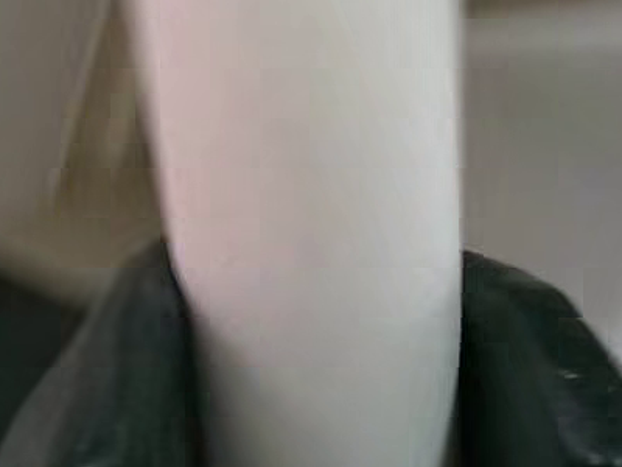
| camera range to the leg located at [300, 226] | 0.065 metres |
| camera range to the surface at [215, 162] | 0.067 metres |
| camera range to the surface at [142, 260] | 0.081 metres |
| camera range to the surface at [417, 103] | 0.067 metres |
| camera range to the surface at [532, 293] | 0.075 metres |
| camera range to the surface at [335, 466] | 0.071 metres |
